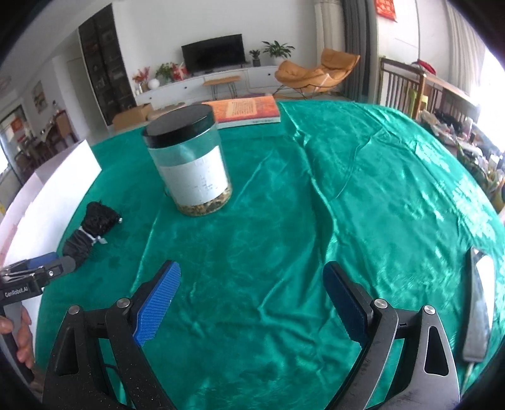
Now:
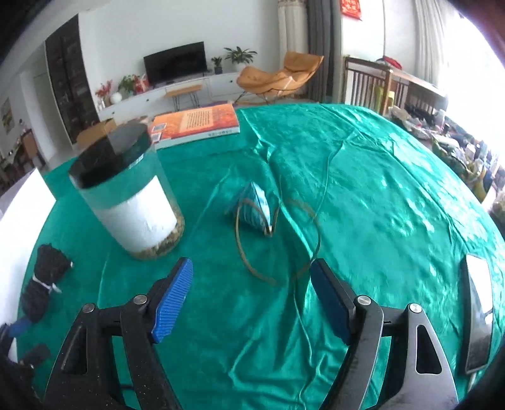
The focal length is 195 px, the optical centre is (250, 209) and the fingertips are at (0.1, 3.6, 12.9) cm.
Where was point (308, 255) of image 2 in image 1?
[332, 220]
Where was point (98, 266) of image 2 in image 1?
[147, 221]
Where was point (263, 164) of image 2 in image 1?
[300, 149]
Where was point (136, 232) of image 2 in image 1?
[194, 188]
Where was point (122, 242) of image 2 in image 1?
[179, 196]
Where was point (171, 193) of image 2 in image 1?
[225, 163]
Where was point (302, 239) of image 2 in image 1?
[328, 208]
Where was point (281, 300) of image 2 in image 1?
[307, 251]
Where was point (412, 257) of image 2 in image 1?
[420, 238]
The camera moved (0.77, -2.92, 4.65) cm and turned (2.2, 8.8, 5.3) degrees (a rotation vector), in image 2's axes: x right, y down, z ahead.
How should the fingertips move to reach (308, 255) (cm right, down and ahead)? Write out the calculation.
Match in image 1: (332, 220)
Lens distortion: too large to triangulate
Depth by eye ≈ 16.2 cm
Right of the camera ≈ 5.2 cm
Down from the camera ≈ 4.1 cm
From the fingertips = (right, down, depth) - fingertips = (5.2, 4.1, 16.2) - (0.1, 3.6, 12.9) = (5.1, 0.5, 3.3) cm
Between the fingers? no
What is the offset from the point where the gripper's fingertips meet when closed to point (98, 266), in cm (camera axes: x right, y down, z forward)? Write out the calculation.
Match in image 1: (147, 221)
Lens distortion: too large to triangulate
Depth by eye ≈ 17.4 cm
Right of the camera ≈ -18.4 cm
Down from the camera ≈ 6.9 cm
From the fingertips = (right, down, depth) - fingertips = (-18.4, 6.9, 17.4) - (0.1, 3.6, 12.9) = (-18.5, 3.3, 4.5) cm
Between the fingers? no
